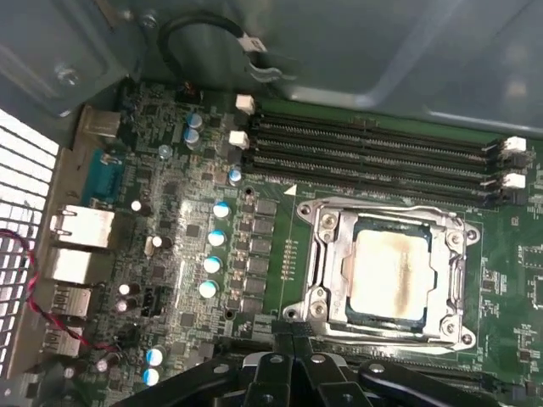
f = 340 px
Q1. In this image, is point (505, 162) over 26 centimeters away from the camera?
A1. no

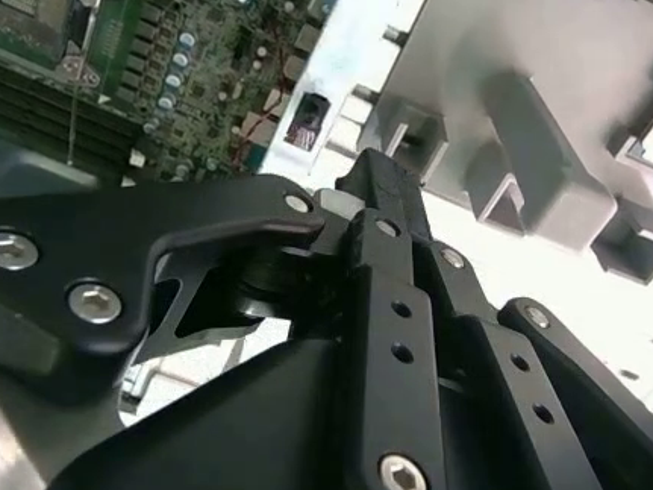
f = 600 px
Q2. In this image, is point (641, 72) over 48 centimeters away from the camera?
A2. no

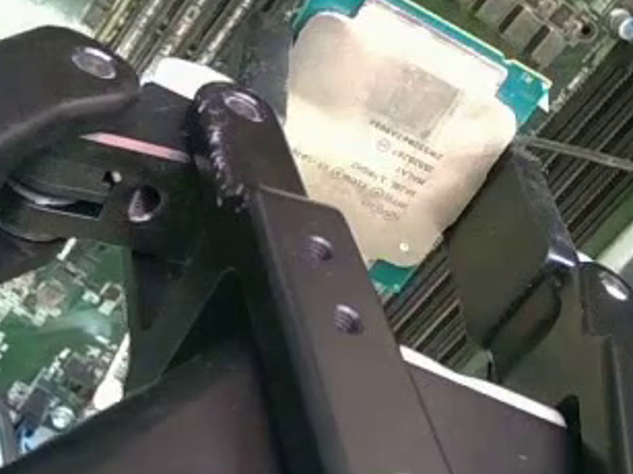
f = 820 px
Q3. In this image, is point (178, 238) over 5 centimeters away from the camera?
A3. yes

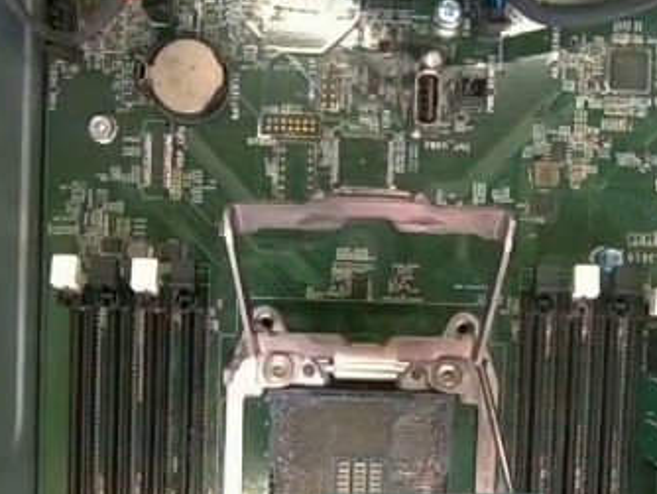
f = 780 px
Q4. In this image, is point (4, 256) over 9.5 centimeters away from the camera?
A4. yes

